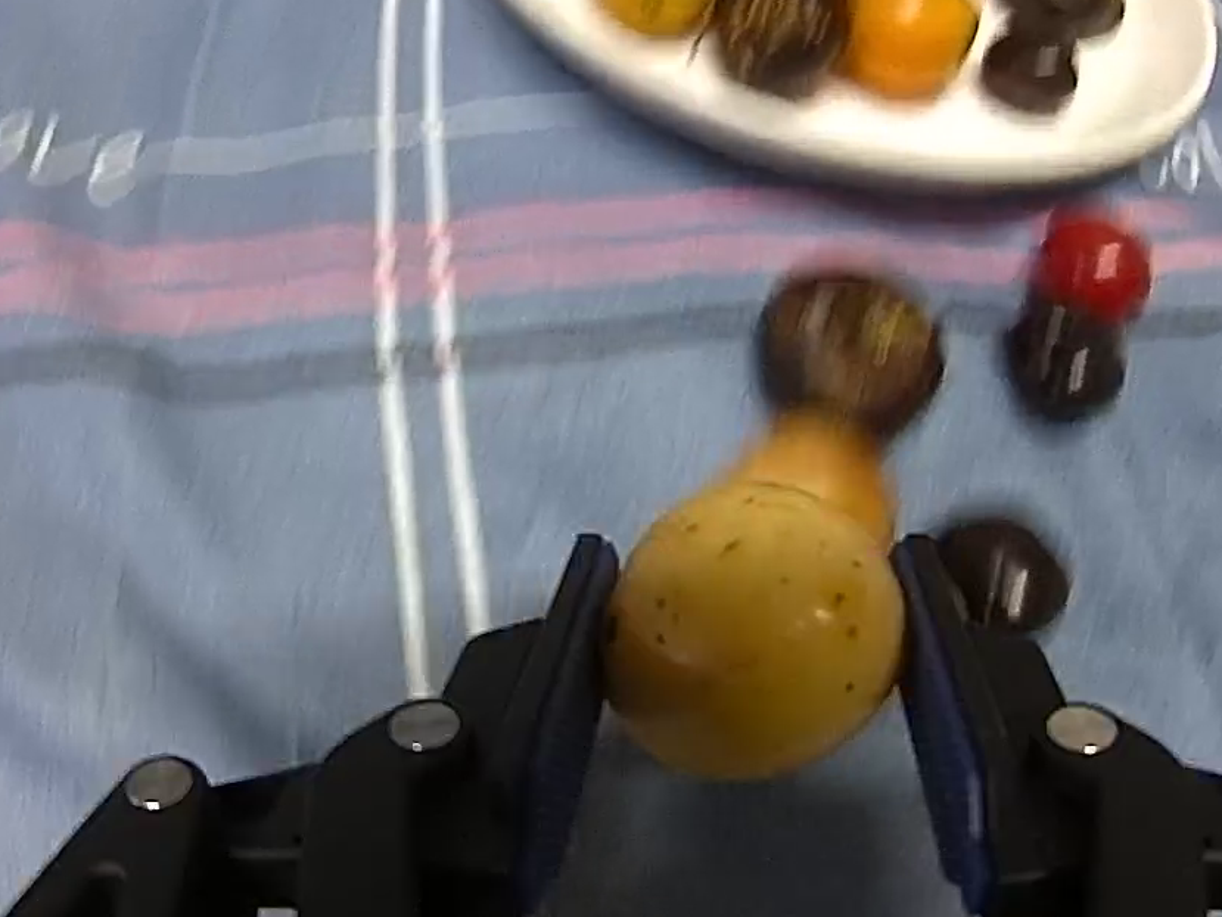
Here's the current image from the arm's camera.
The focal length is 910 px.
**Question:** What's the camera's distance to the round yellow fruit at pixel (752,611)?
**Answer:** About 9.5 cm.

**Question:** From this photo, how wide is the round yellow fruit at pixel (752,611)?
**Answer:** Just about 3.4 cm.

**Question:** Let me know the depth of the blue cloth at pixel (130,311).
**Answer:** 18.3 cm from the camera.

